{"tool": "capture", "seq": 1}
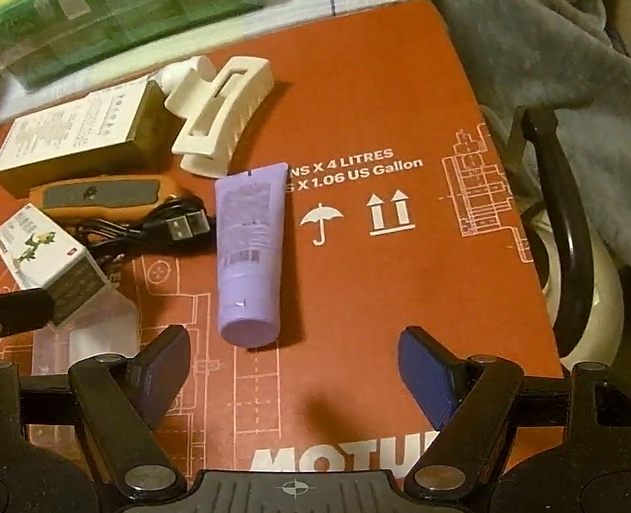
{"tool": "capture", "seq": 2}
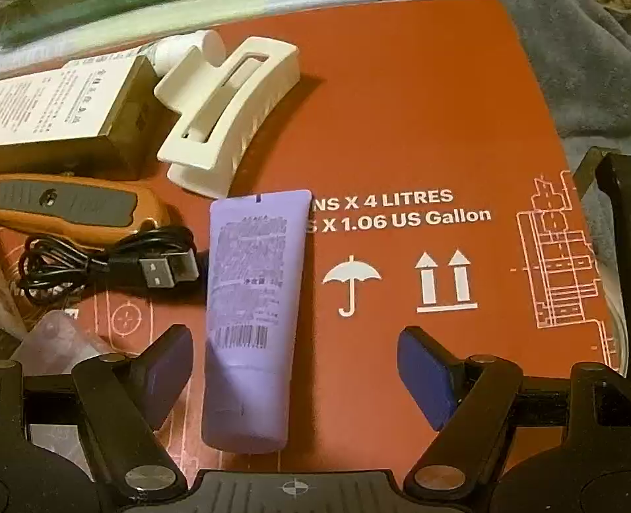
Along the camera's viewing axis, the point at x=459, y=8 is 0.268 m out.
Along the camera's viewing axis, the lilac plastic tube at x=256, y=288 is 0.180 m out.
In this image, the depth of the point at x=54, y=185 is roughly 0.225 m.
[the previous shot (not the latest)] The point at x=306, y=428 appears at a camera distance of 0.215 m.
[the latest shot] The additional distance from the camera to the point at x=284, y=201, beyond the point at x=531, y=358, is 0.041 m.
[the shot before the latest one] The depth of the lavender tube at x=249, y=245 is 0.242 m.
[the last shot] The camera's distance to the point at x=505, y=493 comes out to 0.055 m.
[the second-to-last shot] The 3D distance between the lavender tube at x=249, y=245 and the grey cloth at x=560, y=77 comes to 0.532 m.
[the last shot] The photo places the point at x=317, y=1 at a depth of 0.286 m.
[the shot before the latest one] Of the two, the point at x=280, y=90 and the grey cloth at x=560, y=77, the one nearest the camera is the point at x=280, y=90.
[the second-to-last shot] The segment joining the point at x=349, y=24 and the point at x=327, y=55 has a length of 0.038 m.
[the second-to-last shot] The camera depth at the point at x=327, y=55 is 0.334 m.
